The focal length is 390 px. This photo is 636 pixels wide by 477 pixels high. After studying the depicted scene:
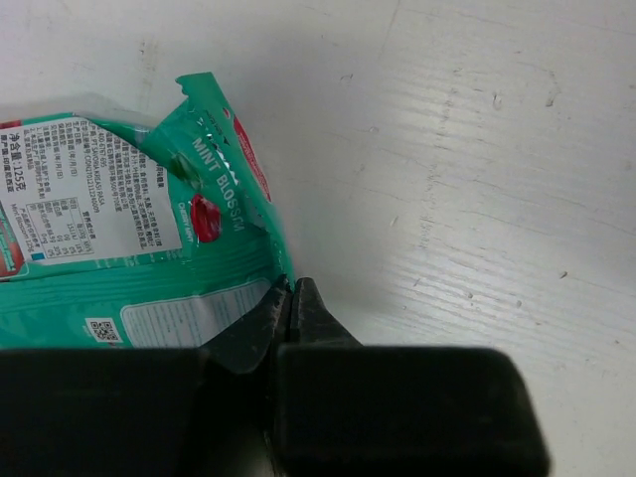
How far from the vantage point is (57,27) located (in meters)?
0.141

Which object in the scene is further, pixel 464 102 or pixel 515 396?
pixel 464 102

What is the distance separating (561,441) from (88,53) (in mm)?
244

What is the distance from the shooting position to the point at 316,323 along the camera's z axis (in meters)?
0.095

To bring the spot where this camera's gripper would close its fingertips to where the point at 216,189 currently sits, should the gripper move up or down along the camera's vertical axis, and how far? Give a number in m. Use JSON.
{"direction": "up", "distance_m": 0.035}

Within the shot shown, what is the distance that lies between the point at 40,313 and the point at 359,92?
14.8cm

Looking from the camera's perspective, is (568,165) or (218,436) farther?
(568,165)

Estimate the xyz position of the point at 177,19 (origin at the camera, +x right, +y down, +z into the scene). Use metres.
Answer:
(-0.046, -0.078, 0.135)

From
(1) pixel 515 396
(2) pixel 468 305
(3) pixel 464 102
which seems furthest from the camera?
(2) pixel 468 305

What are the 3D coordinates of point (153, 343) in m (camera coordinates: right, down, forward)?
(-0.062, 0.040, 0.154)

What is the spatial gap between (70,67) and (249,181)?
0.083m

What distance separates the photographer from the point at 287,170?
145 millimetres

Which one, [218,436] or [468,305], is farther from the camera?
[468,305]

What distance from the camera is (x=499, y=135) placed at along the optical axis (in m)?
0.132

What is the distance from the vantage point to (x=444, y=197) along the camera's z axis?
0.141m

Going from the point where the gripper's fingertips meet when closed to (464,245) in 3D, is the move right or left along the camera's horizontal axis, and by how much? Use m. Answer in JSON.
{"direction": "right", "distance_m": 0.063}

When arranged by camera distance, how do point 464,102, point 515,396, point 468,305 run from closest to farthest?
point 515,396 < point 464,102 < point 468,305

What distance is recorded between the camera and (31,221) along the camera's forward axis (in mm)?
141

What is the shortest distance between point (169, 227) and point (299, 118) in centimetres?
6.1

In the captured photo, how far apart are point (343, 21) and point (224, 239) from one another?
0.085m

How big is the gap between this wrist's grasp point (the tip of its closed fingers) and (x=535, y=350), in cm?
9.8

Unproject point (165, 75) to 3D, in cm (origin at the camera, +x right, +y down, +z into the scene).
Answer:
(-5.3, -6.1, 14.1)

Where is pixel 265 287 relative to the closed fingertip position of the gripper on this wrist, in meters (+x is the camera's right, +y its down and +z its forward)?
(-0.012, 0.001, 0.001)

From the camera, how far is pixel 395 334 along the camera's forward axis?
0.520 ft

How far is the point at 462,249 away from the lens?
145 millimetres

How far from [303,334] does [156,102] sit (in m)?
0.107

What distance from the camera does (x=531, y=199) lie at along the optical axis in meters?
0.137
